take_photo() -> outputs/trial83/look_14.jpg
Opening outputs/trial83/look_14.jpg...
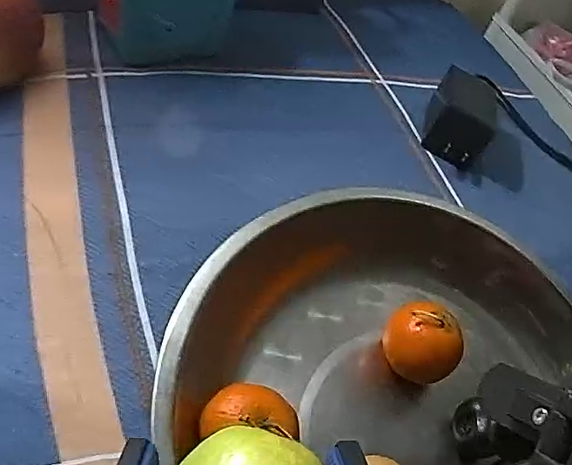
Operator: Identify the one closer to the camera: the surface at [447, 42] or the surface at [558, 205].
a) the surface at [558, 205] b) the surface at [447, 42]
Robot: a
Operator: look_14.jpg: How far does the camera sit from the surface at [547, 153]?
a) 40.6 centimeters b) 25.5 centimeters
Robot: a
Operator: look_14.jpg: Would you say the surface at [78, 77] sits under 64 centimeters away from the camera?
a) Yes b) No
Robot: a
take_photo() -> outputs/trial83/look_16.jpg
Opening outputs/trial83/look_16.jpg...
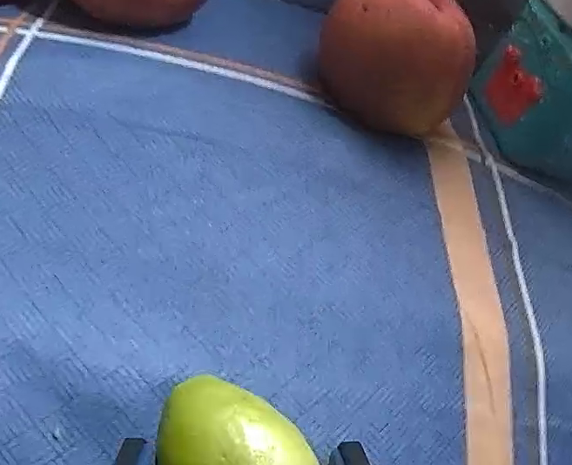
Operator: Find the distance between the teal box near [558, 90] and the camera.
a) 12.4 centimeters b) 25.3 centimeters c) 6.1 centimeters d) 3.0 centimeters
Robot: b
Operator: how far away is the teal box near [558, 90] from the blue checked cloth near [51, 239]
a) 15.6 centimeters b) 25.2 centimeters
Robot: b
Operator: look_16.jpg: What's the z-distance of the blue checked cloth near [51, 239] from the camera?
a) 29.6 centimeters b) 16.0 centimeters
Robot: b
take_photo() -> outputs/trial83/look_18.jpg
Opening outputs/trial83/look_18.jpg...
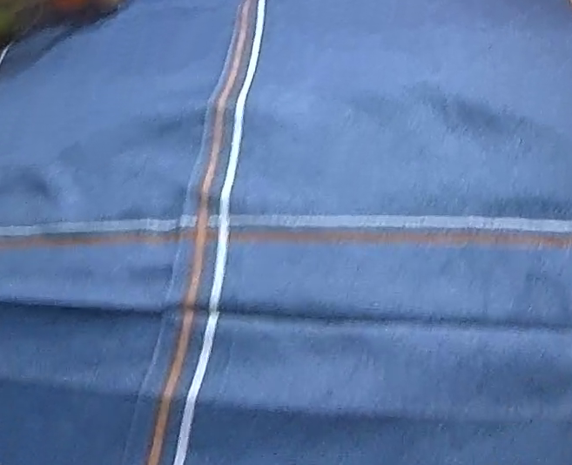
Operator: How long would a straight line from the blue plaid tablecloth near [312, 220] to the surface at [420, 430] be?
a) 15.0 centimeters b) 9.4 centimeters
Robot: b
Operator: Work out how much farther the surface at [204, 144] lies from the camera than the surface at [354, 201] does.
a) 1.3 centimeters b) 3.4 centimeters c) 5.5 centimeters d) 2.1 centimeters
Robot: b
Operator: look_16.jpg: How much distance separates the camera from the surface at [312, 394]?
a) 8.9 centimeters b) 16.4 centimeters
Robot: b
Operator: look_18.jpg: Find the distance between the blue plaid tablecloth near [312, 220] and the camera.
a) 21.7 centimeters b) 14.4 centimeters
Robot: a
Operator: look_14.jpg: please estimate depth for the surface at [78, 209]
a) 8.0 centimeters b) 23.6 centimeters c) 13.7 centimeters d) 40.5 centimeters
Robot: b
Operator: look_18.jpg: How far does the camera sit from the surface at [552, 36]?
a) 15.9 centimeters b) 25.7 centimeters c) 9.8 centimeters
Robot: b
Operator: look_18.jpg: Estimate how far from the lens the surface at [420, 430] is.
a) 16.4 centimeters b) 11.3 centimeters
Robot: a
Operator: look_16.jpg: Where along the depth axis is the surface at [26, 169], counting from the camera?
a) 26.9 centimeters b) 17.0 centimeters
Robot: b
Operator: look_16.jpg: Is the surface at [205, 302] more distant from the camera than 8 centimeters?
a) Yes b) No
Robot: a
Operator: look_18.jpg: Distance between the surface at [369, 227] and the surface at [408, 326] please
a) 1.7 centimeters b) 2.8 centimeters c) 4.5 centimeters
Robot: c
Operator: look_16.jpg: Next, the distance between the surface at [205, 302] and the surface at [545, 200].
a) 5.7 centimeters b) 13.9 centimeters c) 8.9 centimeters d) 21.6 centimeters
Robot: d
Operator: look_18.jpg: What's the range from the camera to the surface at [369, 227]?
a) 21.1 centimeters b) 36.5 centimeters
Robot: a
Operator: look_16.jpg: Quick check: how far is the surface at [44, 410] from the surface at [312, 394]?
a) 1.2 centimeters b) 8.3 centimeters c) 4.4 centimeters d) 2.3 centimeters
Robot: b
